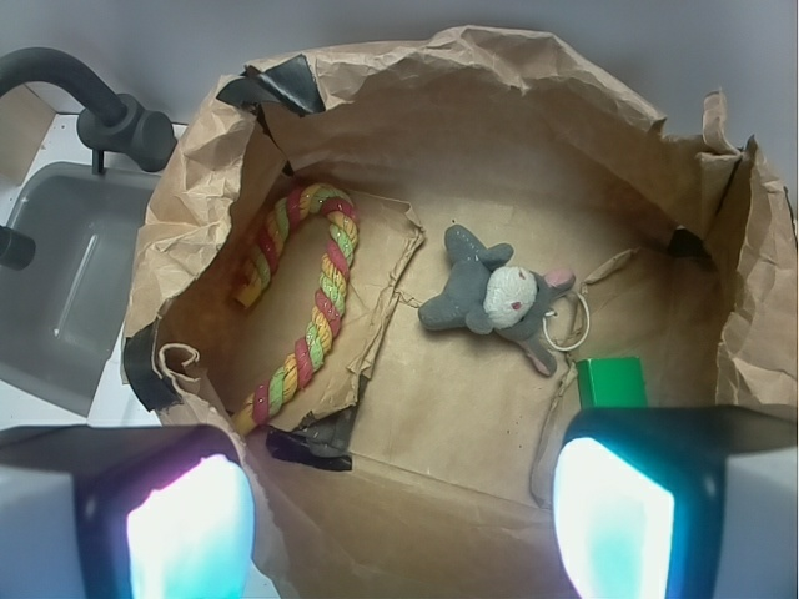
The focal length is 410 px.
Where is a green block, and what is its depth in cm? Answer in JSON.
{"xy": [608, 381], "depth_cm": 20.5}
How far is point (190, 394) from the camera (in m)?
0.12
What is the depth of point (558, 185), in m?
0.24
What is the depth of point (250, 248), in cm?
25.3
